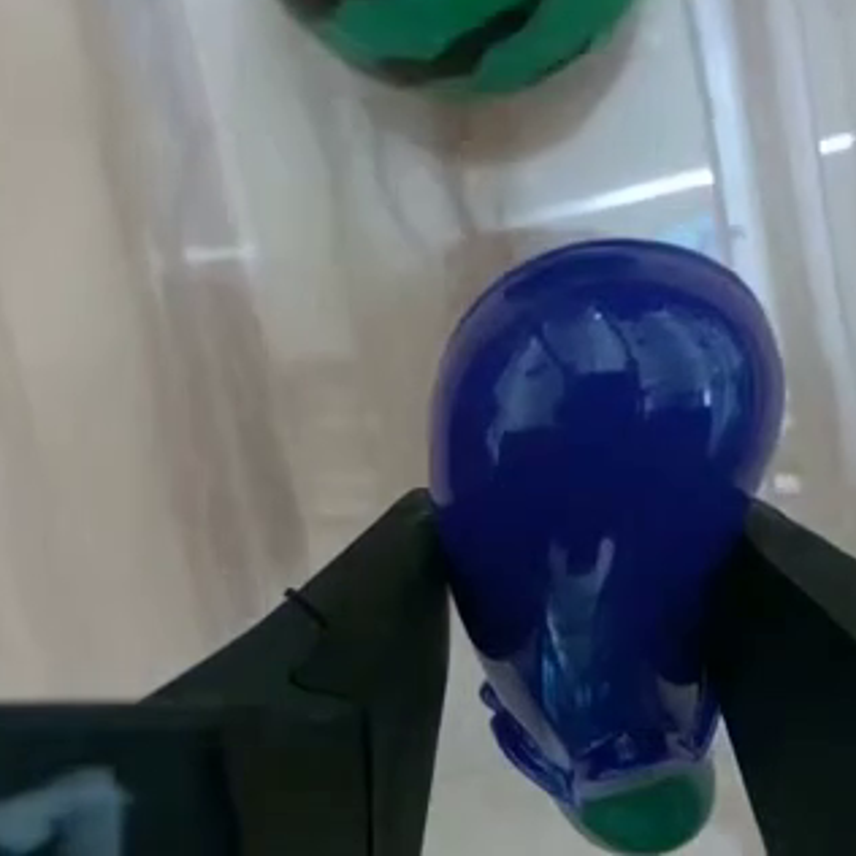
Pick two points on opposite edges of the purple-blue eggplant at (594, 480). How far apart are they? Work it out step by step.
Physical size ≈ 6.1 cm
Edge pixels: (539, 787), (638, 243)
Size in the image = √((638 − 539)² + (787 − 243)²) = 553 px
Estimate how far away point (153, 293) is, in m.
0.158
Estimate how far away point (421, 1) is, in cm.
11.0
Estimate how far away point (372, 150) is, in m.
0.154
